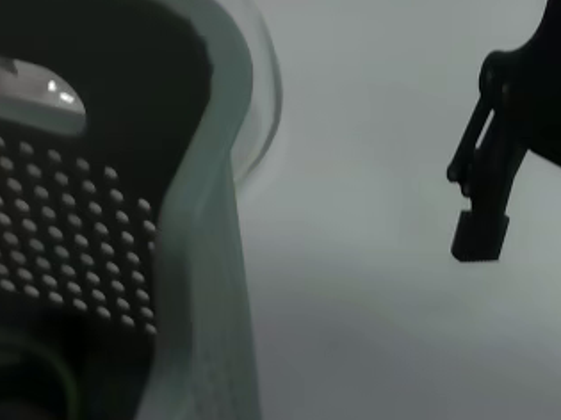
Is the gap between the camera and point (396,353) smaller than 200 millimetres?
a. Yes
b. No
b
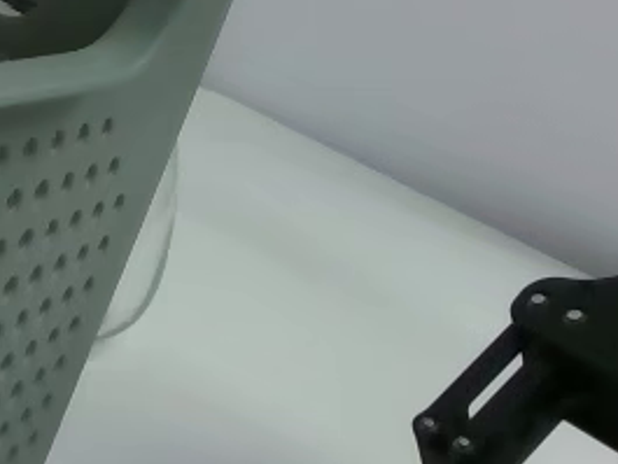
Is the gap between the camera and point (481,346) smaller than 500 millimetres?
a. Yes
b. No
b
